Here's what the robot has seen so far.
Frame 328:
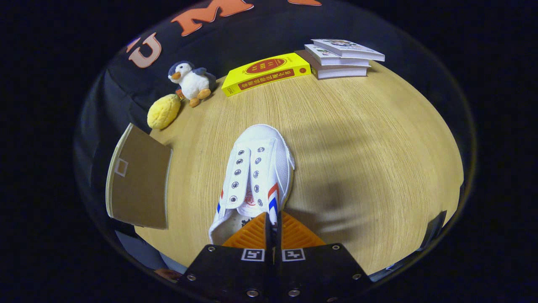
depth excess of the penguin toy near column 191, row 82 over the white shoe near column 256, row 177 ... 0.185 metres.
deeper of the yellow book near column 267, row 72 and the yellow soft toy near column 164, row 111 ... The yellow soft toy.
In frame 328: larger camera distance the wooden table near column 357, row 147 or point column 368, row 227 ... The wooden table near column 357, row 147.
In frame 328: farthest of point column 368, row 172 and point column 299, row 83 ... Point column 299, row 83.
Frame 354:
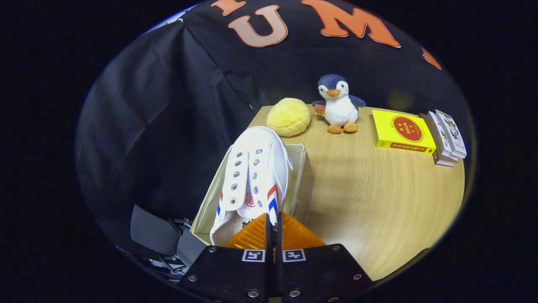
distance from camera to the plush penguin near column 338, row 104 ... 0.378 metres.
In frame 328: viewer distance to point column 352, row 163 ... 0.180 metres.
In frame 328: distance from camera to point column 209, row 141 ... 0.290 metres.
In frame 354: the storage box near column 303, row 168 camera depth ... 0.236 metres.
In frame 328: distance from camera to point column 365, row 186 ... 0.158 metres.
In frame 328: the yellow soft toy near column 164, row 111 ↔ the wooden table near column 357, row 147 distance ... 0.597 metres.
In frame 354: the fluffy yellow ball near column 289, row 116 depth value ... 0.426 metres.
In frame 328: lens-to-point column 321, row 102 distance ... 0.253 metres.
